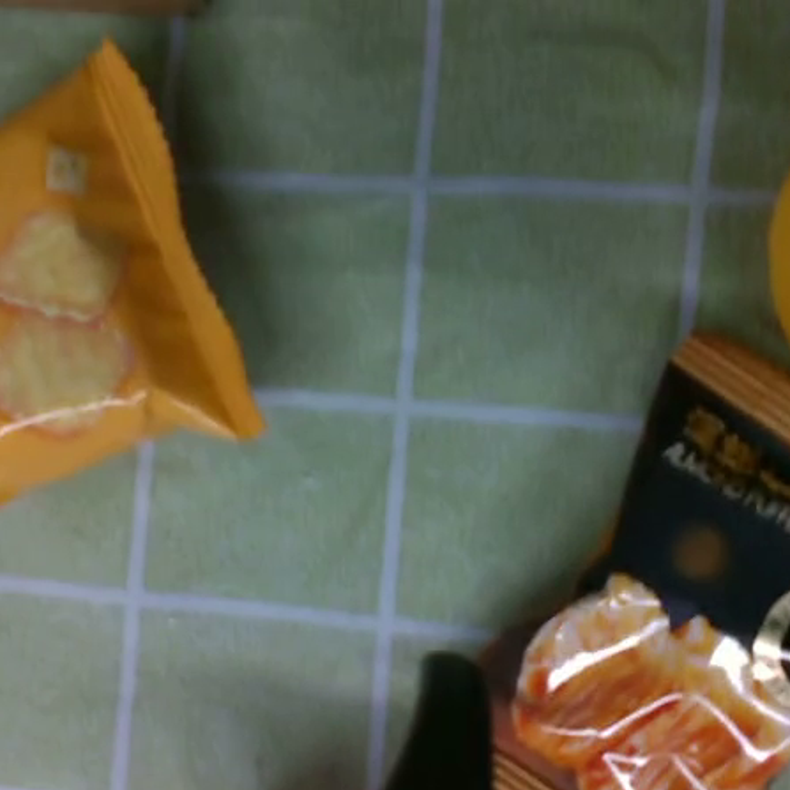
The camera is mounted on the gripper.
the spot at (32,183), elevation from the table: 2.2 centimeters
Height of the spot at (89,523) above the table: 0.0 centimeters
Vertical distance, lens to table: 19.3 centimeters
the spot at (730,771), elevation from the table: 1.6 centimeters
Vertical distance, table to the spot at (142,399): 2.0 centimeters
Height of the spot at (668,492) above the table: 1.7 centimeters
